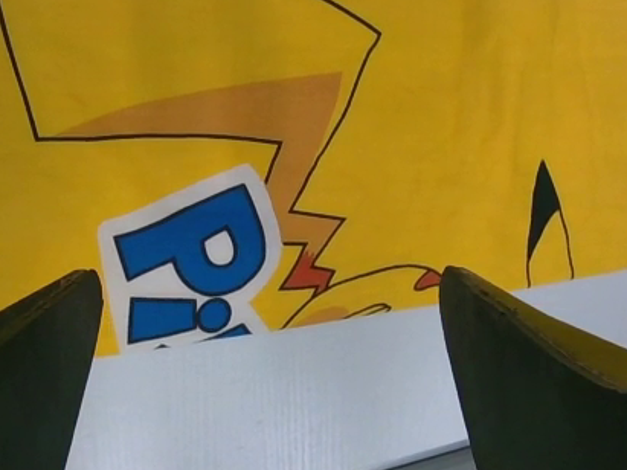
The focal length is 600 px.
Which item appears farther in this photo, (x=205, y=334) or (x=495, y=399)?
(x=205, y=334)

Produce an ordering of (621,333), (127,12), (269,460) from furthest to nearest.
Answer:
1. (621,333)
2. (269,460)
3. (127,12)

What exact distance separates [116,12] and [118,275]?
0.11 m

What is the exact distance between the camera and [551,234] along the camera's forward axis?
0.36 meters

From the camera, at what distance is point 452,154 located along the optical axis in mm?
308

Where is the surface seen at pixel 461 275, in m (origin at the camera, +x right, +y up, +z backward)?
(0.034, -0.009, -0.140)

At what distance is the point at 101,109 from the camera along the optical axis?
23.1 cm

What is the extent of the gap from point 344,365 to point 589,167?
180 millimetres

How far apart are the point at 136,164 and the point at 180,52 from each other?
5.0cm

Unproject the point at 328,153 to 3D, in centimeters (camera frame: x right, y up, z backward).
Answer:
(0.7, 3.8, -28.0)

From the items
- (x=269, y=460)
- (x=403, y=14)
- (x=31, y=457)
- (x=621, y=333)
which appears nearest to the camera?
(x=31, y=457)

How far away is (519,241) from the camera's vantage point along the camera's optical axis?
1.152 feet

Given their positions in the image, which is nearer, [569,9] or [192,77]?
[192,77]

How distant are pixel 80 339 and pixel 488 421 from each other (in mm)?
88

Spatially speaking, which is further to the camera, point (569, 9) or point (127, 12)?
point (569, 9)

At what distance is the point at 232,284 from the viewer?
286mm

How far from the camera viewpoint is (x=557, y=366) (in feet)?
0.30

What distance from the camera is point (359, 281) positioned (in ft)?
1.03

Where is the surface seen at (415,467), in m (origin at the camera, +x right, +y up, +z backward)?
(0.064, -0.147, -0.390)

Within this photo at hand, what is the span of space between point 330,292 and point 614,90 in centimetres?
19.3

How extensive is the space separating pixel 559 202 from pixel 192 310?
0.22 metres

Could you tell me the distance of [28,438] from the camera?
104 millimetres

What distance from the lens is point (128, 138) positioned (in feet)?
0.79
